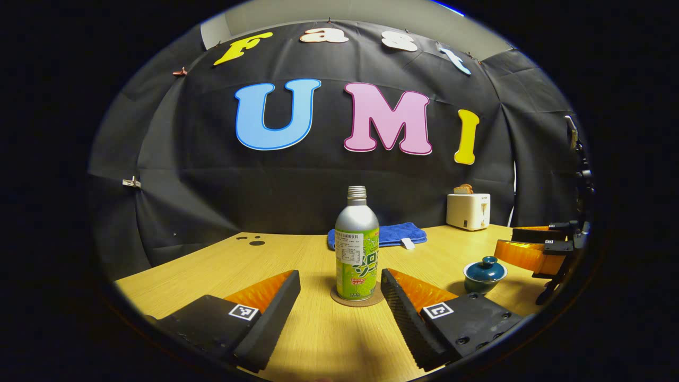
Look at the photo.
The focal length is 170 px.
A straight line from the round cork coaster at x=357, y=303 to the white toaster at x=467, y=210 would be 59.7 centimeters long.
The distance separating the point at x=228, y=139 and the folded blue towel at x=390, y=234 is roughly 69.1 centimeters.
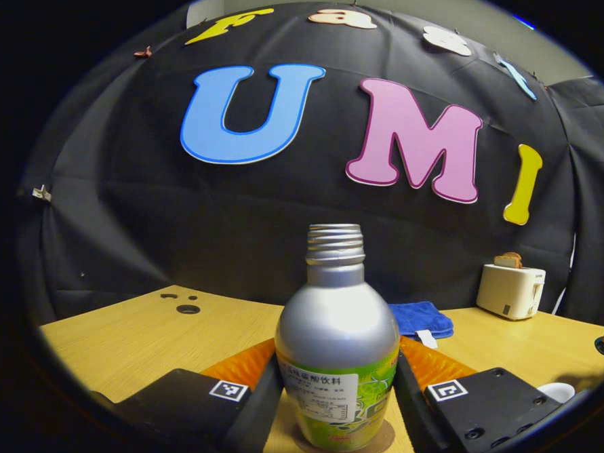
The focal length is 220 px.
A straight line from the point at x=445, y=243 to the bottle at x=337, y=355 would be 48.8 centimeters long.
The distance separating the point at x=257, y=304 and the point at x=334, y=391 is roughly 43.0 centimeters.
